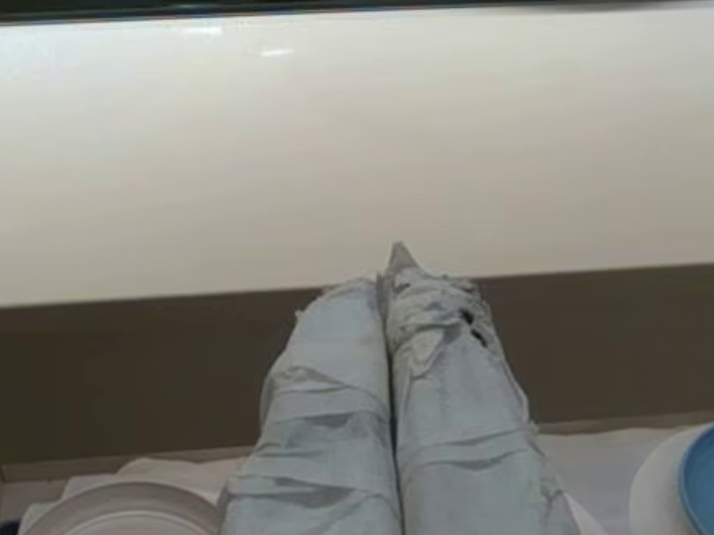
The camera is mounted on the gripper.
Q: What's the 3D distance the point at (x=131, y=136) to the point at (x=59, y=251)? Use a full sentence.
A: The 3D distance between the point at (x=131, y=136) and the point at (x=59, y=251) comes to 0.099 meters.
Q: If you measured from the camera, would the point at (x=664, y=20) or the point at (x=95, y=313) be closer? Use a full sentence.
A: Between the point at (x=95, y=313) and the point at (x=664, y=20), the nearer to the camera turns out to be the point at (x=95, y=313).
Q: The point at (x=480, y=215) or the point at (x=559, y=18), which one's closer? Use a full sentence.
A: In the depth comparison of the point at (x=559, y=18) and the point at (x=480, y=215), the closer one is the point at (x=480, y=215).
Q: How far is the point at (x=611, y=257) from me, looking through this camera? Use a full sentence.
A: The estimated depth of the point at (x=611, y=257) from the camera is 0.458 meters.
